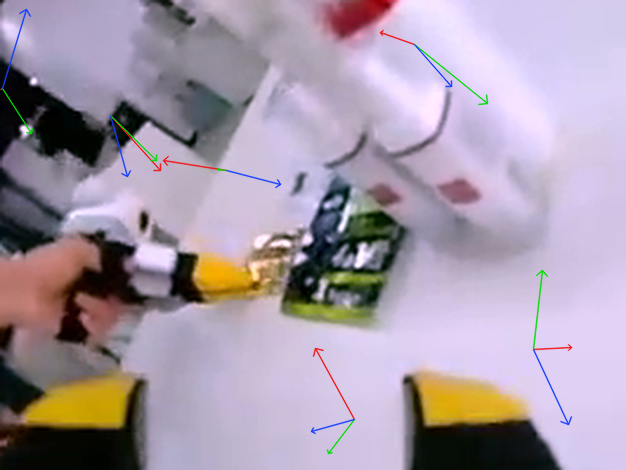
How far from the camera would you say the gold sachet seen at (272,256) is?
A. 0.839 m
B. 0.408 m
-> B. 0.408 m
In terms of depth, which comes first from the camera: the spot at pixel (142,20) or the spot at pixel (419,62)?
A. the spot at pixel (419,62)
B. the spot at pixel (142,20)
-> A. the spot at pixel (419,62)
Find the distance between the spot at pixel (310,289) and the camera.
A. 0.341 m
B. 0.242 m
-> A. 0.341 m
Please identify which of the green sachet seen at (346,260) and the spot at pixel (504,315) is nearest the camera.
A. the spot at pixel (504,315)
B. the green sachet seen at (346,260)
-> A. the spot at pixel (504,315)
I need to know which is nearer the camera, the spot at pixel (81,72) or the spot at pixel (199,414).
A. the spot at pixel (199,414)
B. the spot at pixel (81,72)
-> A. the spot at pixel (199,414)
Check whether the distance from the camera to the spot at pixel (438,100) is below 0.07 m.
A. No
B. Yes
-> A. No
